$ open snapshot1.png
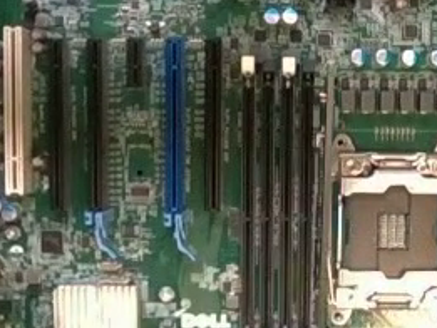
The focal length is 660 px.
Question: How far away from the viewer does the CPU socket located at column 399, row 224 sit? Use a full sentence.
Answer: The range from the camera to the CPU socket located at column 399, row 224 is 34.4 cm.

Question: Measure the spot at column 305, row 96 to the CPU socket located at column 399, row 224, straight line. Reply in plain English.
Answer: Straight-line distance, the spot at column 305, row 96 to the CPU socket located at column 399, row 224: 8.5 cm.

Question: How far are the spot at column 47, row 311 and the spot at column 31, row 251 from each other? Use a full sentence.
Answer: The estimated distance from the spot at column 31, row 251 to the spot at column 47, row 311 is 3.4 cm.

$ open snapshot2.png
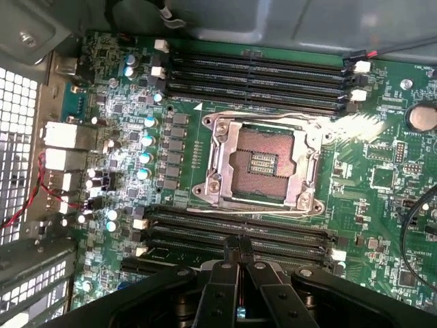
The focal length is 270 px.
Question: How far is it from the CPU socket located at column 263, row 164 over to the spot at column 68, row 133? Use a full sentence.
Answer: The vector from the CPU socket located at column 263, row 164 to the spot at column 68, row 133 has a length of 14.5 cm.

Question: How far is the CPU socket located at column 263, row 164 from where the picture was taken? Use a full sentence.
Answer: From where the picture was taken, the CPU socket located at column 263, row 164 is about 20.8 cm away.

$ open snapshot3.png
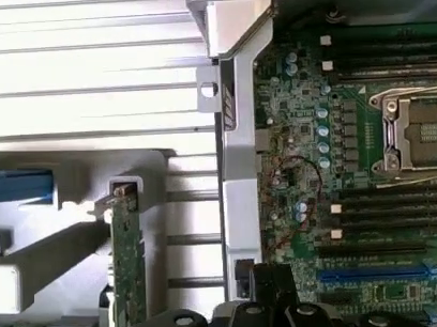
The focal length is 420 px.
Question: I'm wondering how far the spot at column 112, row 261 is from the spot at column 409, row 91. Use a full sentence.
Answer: The Euclidean distance from the spot at column 409, row 91 to the spot at column 112, row 261 measures 26.8 cm.

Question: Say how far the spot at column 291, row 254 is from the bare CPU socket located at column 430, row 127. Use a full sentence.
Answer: The spot at column 291, row 254 and the bare CPU socket located at column 430, row 127 sit about 15.8 cm from each other.

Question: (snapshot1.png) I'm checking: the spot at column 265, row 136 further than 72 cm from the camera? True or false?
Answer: False

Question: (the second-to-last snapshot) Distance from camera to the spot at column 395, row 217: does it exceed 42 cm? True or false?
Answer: False

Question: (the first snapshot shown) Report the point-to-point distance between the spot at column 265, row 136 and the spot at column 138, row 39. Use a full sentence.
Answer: From the spot at column 265, row 136 to the spot at column 138, row 39 it is 8.2 cm.

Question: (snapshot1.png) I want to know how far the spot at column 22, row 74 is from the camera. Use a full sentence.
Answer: Along the camera's viewing axis, the spot at column 22, row 74 is 34.0 cm out.

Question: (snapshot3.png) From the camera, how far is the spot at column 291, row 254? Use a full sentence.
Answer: The spot at column 291, row 254 is at a depth of 35.6 cm.

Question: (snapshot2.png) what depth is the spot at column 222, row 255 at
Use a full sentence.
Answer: Relative to the camera, the spot at column 222, row 255 sits at a depth of 21.0 cm.

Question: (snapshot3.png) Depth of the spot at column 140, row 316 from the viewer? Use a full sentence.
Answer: Relative to the camera, the spot at column 140, row 316 sits at a depth of 35.7 cm.

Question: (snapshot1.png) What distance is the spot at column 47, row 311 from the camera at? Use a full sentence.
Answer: The z-distance from the camera to the spot at column 47, row 311 is 36.1 cm.

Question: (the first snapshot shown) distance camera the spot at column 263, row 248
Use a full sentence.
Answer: The spot at column 263, row 248 appears at a camera distance of 34.8 cm.

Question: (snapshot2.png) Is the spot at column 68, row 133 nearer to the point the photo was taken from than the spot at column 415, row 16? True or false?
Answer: False

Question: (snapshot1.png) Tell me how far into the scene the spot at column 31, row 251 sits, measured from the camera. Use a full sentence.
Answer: The depth of the spot at column 31, row 251 is 36.0 cm.

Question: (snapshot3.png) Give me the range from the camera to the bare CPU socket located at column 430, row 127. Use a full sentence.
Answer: The bare CPU socket located at column 430, row 127 has a depth from the camera of 34.0 cm.

